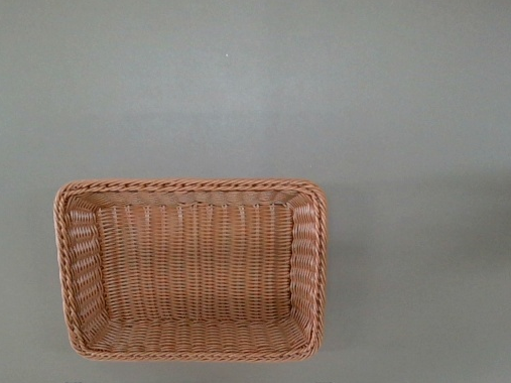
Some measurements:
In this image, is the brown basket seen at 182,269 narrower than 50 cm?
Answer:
Yep
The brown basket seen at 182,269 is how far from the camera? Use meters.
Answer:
Estimated at 0.557 m.
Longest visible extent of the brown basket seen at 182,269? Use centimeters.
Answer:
33.7 cm, roughly.
